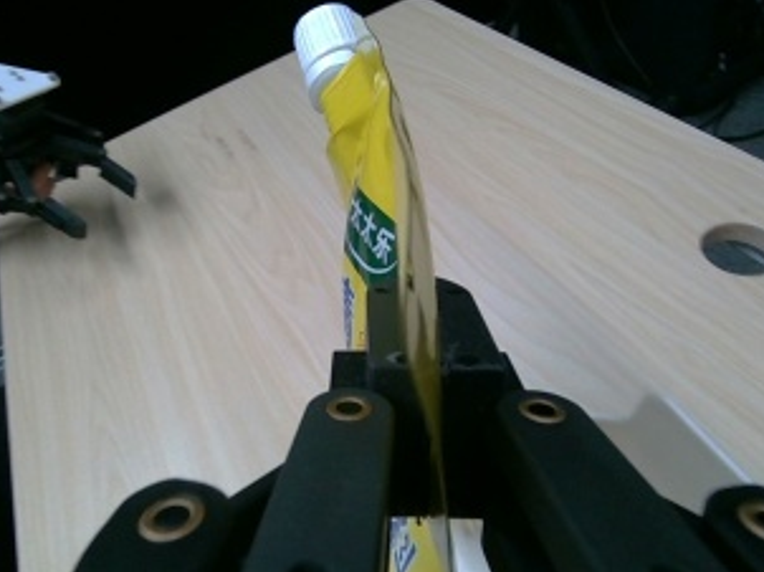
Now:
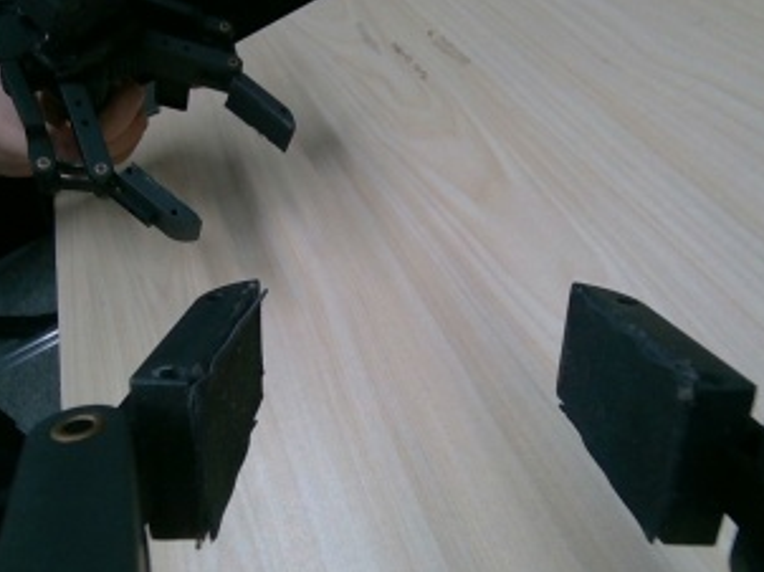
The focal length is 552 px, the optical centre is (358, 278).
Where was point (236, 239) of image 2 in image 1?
[112, 244]
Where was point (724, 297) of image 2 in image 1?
[338, 256]
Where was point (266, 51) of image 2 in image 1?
[143, 139]
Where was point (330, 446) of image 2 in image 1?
[152, 339]
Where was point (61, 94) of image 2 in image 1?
[6, 165]
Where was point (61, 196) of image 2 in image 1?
[3, 227]
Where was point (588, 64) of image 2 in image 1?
[313, 150]
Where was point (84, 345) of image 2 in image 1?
[17, 310]
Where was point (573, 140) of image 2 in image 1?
[295, 189]
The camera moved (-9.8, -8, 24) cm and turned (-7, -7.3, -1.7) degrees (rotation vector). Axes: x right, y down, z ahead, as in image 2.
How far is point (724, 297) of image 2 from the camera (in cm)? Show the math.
Match in image 1: (338, 256)
Lens distortion: small
Corrected for the turn = (338, 256) rotated by (7, 7.3, 1.7) degrees = (410, 188)
Disparity in x = 410 − 724 = -314 px
Pixels from centre = 410 − 358 = 52 px
Depth = (focal length × move right − pixels from centre × move ahead) / disparity = (552 × (-9.8) − 52 × 24) / (-314) = (-5409.6 − 1248) / (-314) = -6657.6 / (-314) = 21.2 cm
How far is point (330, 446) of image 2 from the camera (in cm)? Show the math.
Match in image 1: (152, 339)
Lens distortion: small
Corrected for the turn = (152, 339) rotated by (7, 7.3, 1.7) degrees = (229, 265)
Disparity in y = 265 − 446 = -181 px
Pixels from centre = 265 − 278 = -13 px
Depth = (focal length × move down − pixels from centre × move ahead) / disparity = (552 × (-8) − (-13) × 24) / (-181) = (-4416 − (-312)) / (-181) = -4104 / (-181) = 22.7 cm
